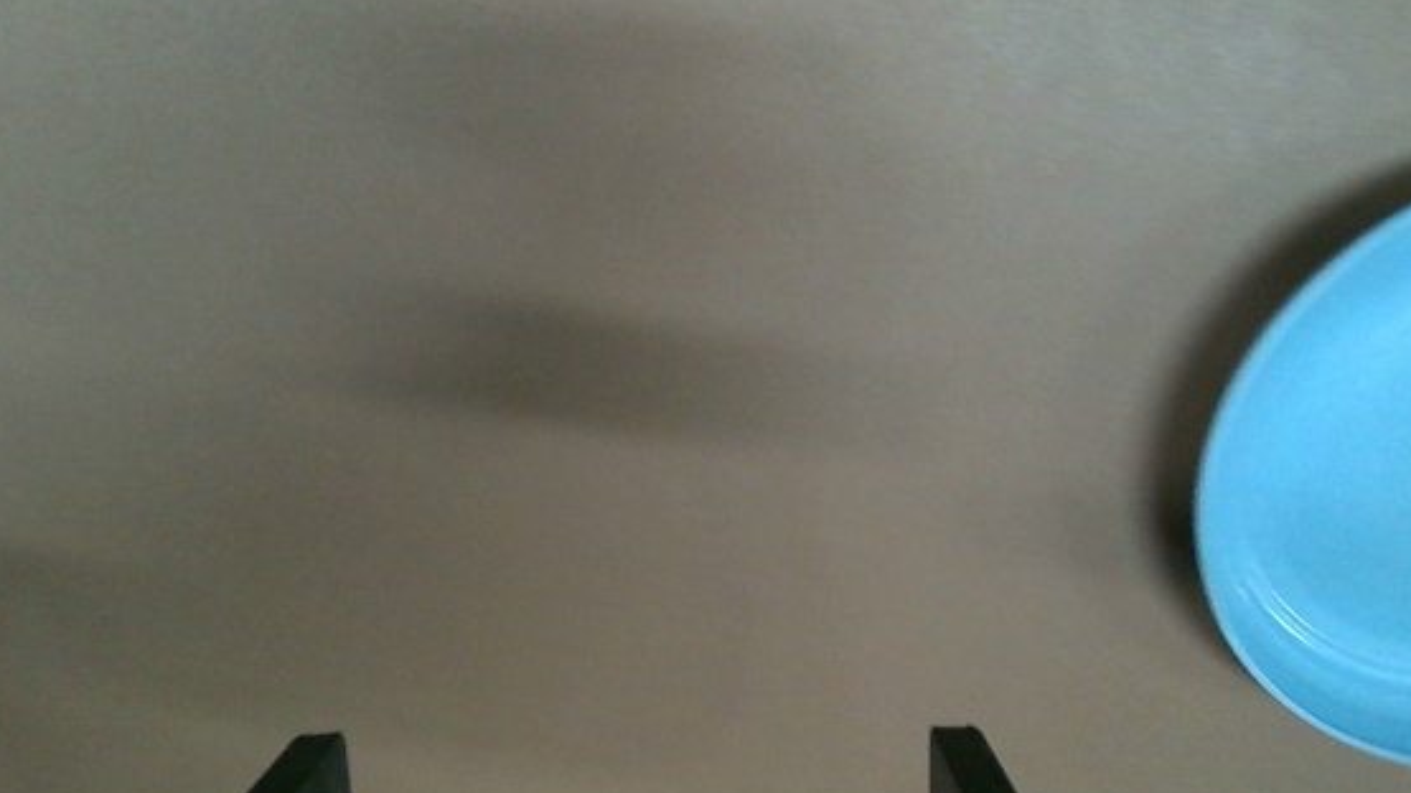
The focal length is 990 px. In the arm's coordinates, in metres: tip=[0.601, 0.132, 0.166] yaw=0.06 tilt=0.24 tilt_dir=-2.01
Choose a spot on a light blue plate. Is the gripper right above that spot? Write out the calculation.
Light blue plate: pixel (1389, 535)
Where the gripper would land: (726, 407)
Offset right in the picture ≈ 0.210 m
Offset up in the picture ≈ -0.036 m
Picture right, in the arm's axes = (cos(yaw), sin(yaw)) = (cos(0.06), sin(0.06)) = (0.998, 0.060)
Picture up, in the arm's axes = (-sin(yaw), cos(yaw)) = (-0.060, 0.998)
Move = offset right × picture right + offset up × picture up = 0.210 × (0.998, 0.060) + (-0.036) × (-0.060, 0.998) = (0.212, -0.023) m
Target = tip + move = (0.601, 0.132) + (0.212, -0.023) = (0.813, 0.109) m
Length of the move = √(0.212² + (-0.023)²) = 0.213 m
Lined up (within 0.02 m)? 0.213 ≥ 0.02, so no
